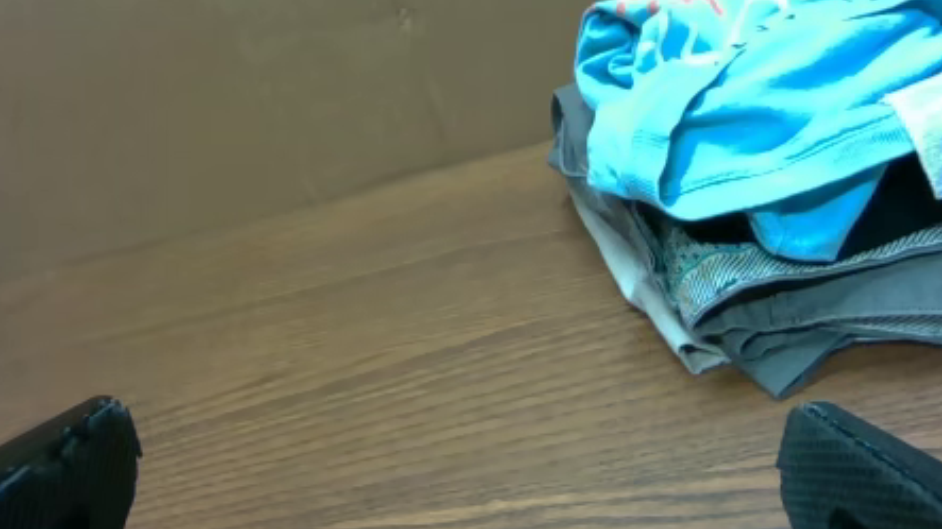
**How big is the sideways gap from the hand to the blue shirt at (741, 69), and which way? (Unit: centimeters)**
12.2 centimetres to the right.

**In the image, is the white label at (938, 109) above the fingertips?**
Yes.

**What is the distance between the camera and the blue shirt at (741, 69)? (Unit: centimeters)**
Maybe 29.9 centimetres.

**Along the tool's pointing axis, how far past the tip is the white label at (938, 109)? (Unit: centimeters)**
Close to 18.2 centimetres.

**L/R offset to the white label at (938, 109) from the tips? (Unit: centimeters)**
It comes to 18.5 centimetres to the right.

